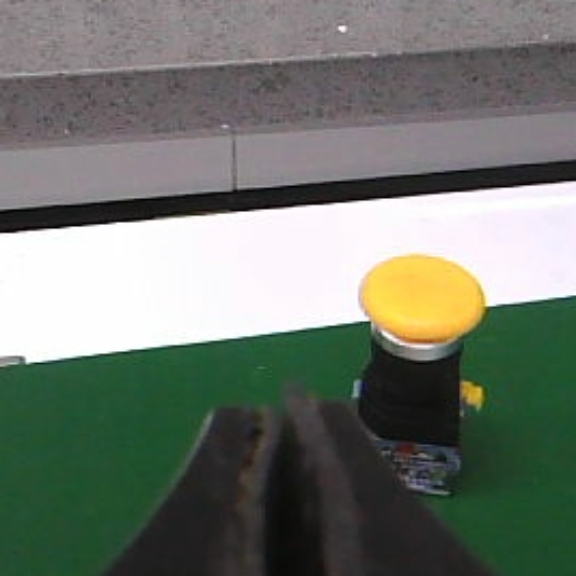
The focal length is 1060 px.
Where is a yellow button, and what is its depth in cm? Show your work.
Position in the image: (417, 298)
Edge pixels: (361, 298), (484, 298)
Size in pixels = 484 - 361 = 123 px
True size ≈ 3.5 cm
Distance = focal length * true size / size in pixels = 1060 * 3.5 / 123 = 30.2 cm
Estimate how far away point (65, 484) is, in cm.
35.3
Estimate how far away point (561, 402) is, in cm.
38.3
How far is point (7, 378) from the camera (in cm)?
39.4
